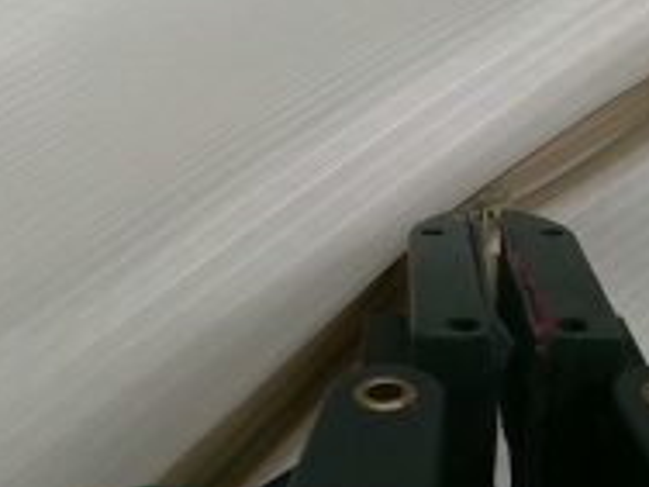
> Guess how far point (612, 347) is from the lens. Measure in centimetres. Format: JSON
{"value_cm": 7.3}
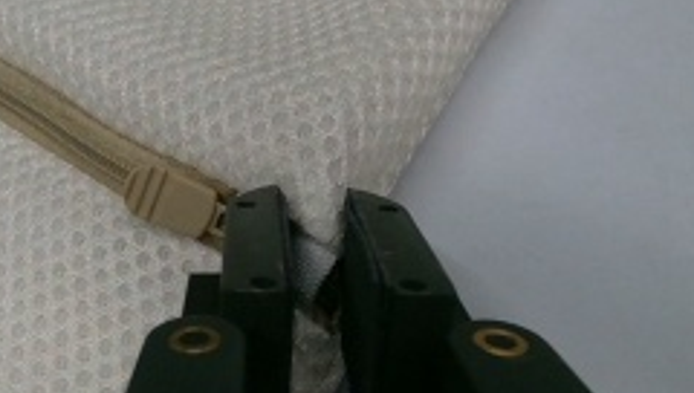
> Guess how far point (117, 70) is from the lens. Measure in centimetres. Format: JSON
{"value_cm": 12.7}
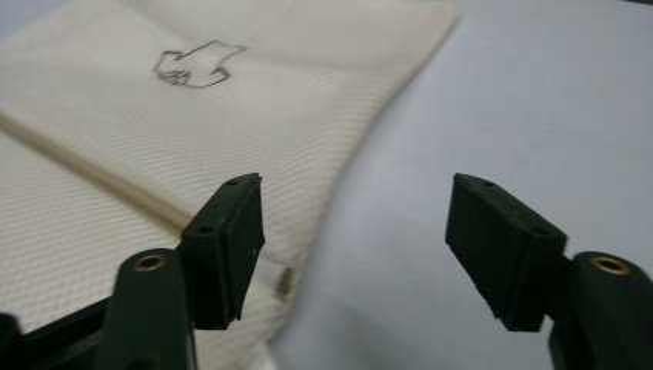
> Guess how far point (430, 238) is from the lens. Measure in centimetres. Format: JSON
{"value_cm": 16.5}
